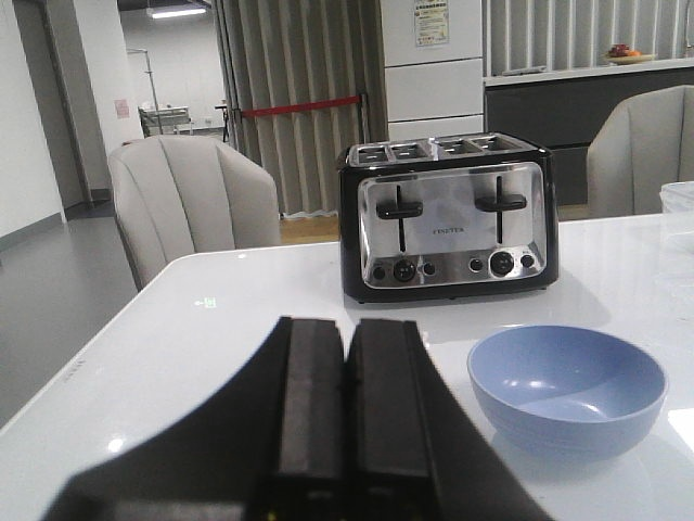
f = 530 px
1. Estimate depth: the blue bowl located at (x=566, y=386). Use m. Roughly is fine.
0.44 meters.
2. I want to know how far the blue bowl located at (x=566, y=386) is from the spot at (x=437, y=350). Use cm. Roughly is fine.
14 centimeters.
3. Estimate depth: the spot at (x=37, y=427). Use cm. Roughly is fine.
48 centimeters.
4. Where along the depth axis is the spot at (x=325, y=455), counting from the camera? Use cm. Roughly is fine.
8 centimeters.
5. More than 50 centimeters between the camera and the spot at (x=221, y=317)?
Yes.
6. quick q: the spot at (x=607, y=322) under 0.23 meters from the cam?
No.
